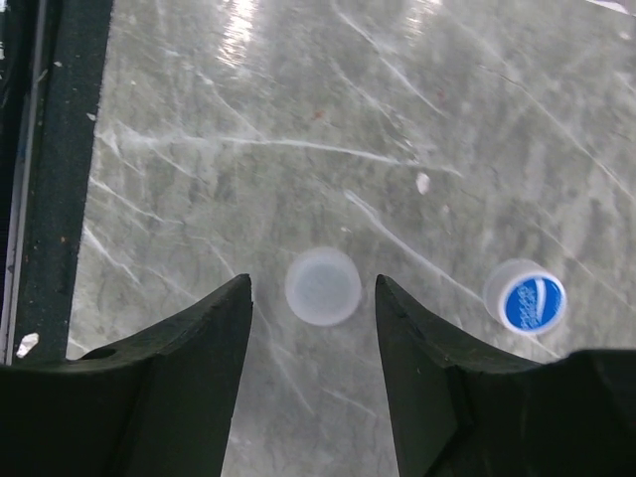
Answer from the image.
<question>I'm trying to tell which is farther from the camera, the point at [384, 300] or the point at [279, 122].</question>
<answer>The point at [279, 122] is further.</answer>
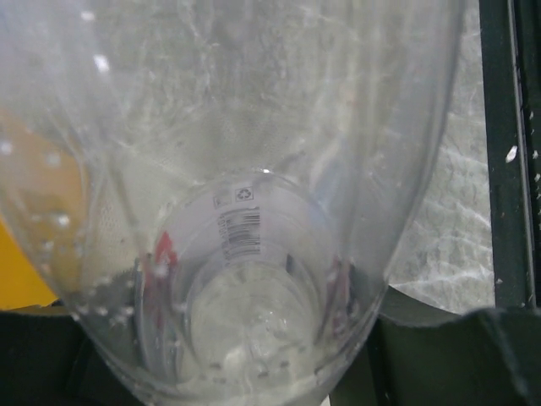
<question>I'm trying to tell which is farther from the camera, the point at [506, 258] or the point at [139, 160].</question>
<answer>The point at [139, 160] is further.</answer>
